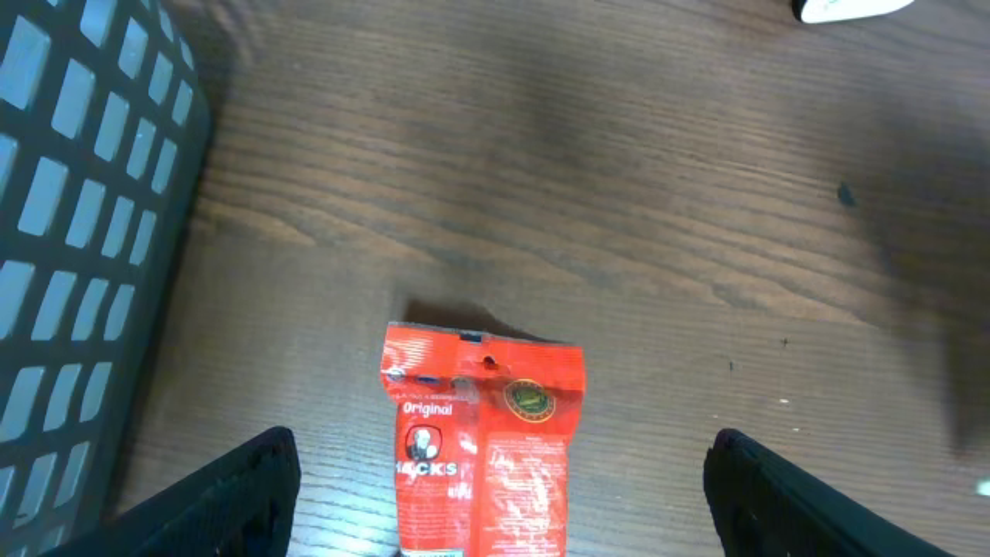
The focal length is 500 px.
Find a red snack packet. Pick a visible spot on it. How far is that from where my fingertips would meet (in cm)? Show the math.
Where the fingertips would meet: pixel (493, 457), depth ≈ 9.5 cm
Red snack packet: pixel (486, 392), depth ≈ 25.6 cm
Forward = object depth - fingertip depth = 25.6 - 9.5 = 16.1 cm
Right of the fingertips ≈ -0.5 cm
Down from the fingertips ≈ 2.4 cm
Total distance = √(forward² + right² + down²) = √(16.1² + (-0.5)² + 2.4²) = 16.3 cm
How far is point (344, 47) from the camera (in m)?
0.315
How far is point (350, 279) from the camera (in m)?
0.293
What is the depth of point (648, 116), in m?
0.323
